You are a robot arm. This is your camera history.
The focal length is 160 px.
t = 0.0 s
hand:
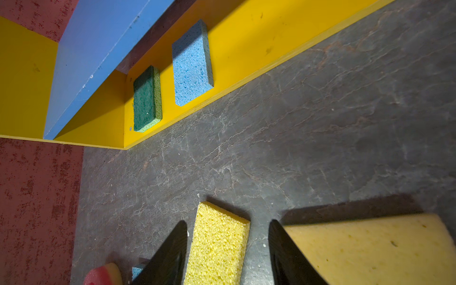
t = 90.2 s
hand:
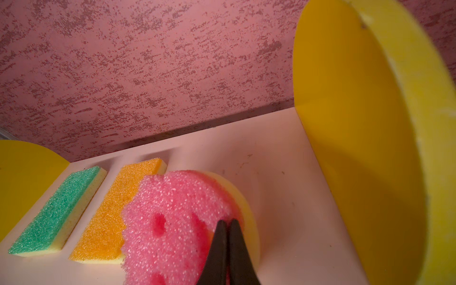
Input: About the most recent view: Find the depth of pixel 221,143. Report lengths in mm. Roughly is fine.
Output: 240
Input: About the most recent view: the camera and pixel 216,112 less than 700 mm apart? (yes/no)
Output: yes
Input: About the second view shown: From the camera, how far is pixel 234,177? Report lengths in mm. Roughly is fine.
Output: 191
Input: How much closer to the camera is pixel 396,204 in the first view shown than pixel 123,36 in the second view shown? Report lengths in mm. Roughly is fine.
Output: 161
